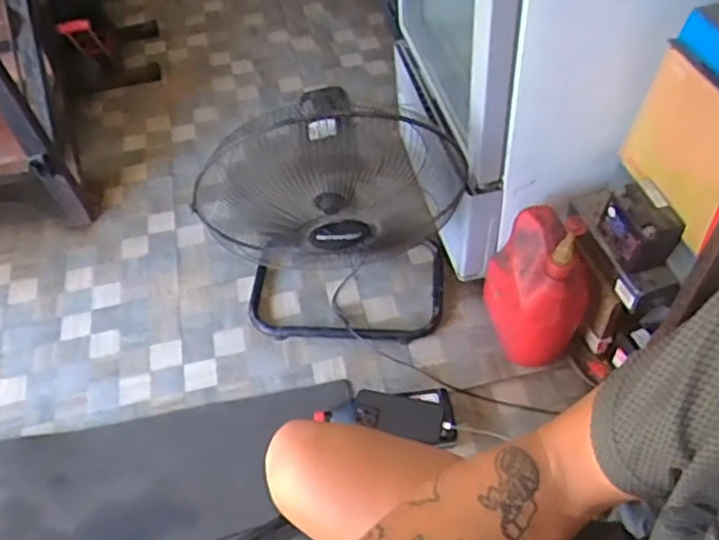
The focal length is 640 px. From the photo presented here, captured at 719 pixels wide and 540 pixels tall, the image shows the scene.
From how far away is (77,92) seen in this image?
1876 mm

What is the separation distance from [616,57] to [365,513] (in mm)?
817

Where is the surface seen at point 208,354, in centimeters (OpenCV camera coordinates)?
(-33.1, 18.4, 141.0)

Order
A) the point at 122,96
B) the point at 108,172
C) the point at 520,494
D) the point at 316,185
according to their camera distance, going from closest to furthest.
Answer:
1. the point at 520,494
2. the point at 316,185
3. the point at 108,172
4. the point at 122,96

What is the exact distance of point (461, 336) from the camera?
1377 mm

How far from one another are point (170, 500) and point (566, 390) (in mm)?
782

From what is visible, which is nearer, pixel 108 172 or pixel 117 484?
pixel 117 484

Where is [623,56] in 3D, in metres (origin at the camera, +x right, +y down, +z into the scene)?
(0.425, -0.344, 1.038)

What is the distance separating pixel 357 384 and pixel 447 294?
28.7 cm

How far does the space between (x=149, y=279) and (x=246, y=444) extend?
1.700 ft

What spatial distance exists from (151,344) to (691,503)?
4.065 ft

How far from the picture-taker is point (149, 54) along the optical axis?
2.133 meters

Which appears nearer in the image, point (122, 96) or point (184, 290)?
point (184, 290)

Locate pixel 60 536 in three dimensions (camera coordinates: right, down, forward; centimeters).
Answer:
(-53.9, 48.1, 116.4)

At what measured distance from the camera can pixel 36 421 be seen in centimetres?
133.7

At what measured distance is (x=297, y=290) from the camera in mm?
1506

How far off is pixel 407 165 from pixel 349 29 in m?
1.103

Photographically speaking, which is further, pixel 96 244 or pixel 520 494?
pixel 96 244

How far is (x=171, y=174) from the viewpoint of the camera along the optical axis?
5.743ft

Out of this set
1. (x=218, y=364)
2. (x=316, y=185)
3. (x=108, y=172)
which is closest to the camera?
(x=316, y=185)

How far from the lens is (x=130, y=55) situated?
6.963 feet

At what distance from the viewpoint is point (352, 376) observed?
52.67 inches

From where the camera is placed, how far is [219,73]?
2.044 metres
